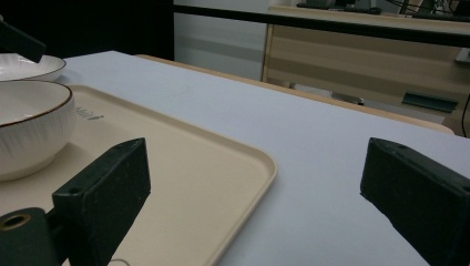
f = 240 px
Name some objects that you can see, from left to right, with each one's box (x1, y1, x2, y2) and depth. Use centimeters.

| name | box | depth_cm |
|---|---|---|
| beige tray | [0, 86, 277, 266] | 22.4 |
| white bowl | [0, 81, 76, 181] | 19.0 |

